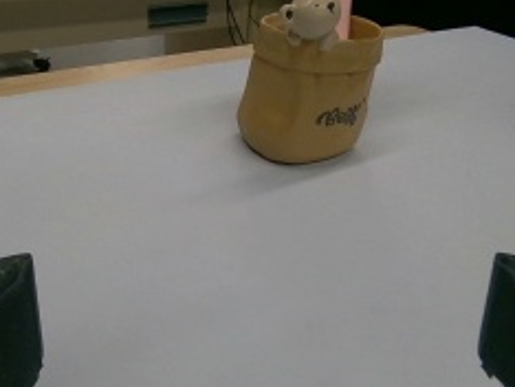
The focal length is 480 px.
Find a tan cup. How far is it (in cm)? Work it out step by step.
Position in the image: (304, 95)
Edge pixels: (249, 74), (367, 101)
Apparent span = √((367 − 249)² + (101 − 74)²) = 121 px
Real span ≈ 7.6 cm
Depth = focal length × real span / apparent span = 480 × 7.6 / 121 = 30.1 cm
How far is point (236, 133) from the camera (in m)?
0.343
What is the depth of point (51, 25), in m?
1.371
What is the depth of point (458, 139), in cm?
35.5
